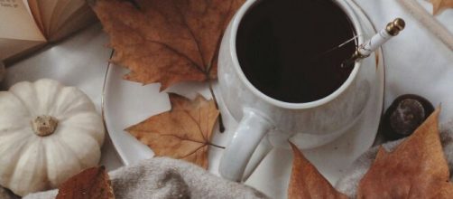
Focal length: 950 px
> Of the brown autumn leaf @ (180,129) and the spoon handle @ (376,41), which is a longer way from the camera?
The brown autumn leaf, I'd say.
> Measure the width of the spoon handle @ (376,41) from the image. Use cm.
Around 0.8 cm across.
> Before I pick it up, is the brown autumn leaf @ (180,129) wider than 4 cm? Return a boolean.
True
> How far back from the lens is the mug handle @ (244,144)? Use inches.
It's 24.6 in away.
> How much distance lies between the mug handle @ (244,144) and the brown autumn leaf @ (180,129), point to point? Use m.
0.108 m or so.
